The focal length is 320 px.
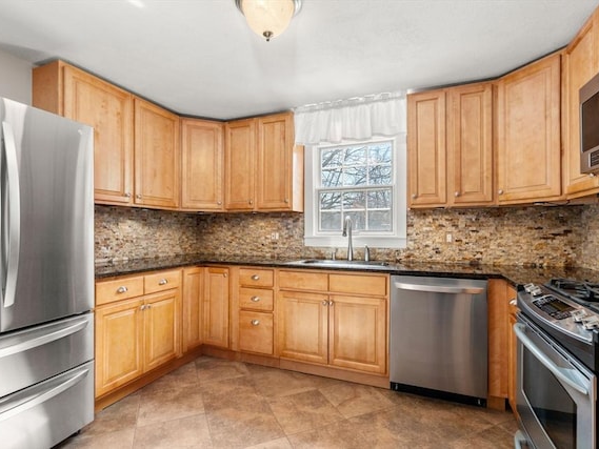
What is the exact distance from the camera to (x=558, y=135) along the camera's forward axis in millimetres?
2141

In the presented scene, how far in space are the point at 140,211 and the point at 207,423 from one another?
2110 mm

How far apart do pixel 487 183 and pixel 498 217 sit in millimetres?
407

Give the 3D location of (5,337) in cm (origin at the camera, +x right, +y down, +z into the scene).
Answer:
(-146, 56, 159)

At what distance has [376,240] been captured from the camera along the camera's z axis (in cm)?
321

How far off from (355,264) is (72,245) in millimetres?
2170

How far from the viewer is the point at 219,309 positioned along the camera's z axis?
3212mm

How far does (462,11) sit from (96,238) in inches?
124

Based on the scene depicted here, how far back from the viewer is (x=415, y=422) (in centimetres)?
216

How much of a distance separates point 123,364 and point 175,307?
0.63 meters

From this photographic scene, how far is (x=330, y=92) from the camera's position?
2.87 metres

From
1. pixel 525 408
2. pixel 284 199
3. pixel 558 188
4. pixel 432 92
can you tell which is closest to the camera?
pixel 525 408

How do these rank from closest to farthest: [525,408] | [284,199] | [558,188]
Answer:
[525,408] → [558,188] → [284,199]

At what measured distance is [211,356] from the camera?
3.29 metres

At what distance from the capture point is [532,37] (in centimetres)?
204

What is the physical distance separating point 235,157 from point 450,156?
2129mm

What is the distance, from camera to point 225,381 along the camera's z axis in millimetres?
2737

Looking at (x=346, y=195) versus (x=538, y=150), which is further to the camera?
(x=346, y=195)

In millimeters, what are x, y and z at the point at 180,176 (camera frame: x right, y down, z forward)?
(-1241, -505, 3365)

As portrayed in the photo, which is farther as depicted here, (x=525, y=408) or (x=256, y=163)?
(x=256, y=163)

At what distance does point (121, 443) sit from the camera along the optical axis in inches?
75.7

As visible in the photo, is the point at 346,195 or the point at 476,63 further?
the point at 346,195

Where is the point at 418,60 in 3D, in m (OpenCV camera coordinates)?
(0.85, -1.18, 2.32)
